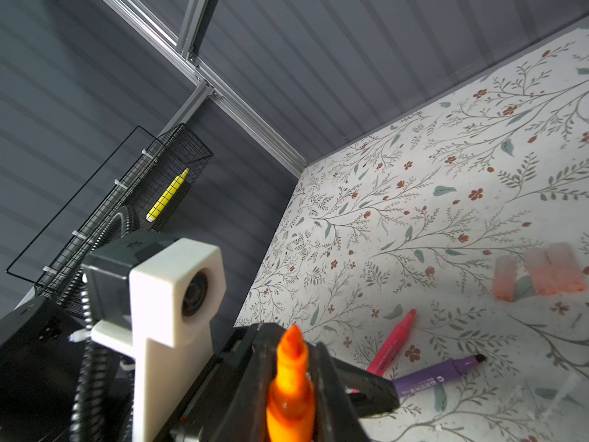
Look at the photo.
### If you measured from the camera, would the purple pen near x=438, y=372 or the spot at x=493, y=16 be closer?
purple pen near x=438, y=372

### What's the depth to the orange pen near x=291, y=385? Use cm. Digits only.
7

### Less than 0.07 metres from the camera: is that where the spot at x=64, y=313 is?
no

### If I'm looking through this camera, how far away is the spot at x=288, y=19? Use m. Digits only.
0.51

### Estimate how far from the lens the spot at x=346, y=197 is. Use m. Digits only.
0.54

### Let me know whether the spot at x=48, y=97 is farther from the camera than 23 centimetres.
yes

